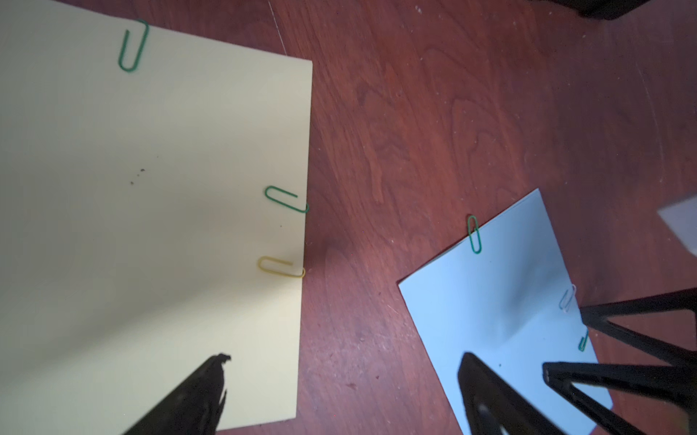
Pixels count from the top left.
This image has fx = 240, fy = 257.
1. For this image, determine the depth of point [411, 336]. I need it in metres. Number only.
0.176
2. If I'm looking through this camera, how far away is the yellow paperclip near [280, 267]? I need it in metres. Number only.
0.152
3. How much distance lies between the yellow paperclip near [280, 267] and point [399, 79], point to point? I need it in metres. Number only.
0.146
4. In the actual world, point [413, 204] is how far from point [595, 302]? I need it in metres. Number only.
0.205
5. camera to point [82, 107] longer than camera to point [595, 302]?
nope
6. Estimate the camera's range to point [214, 406]. I need it in metres. Number only.
0.086
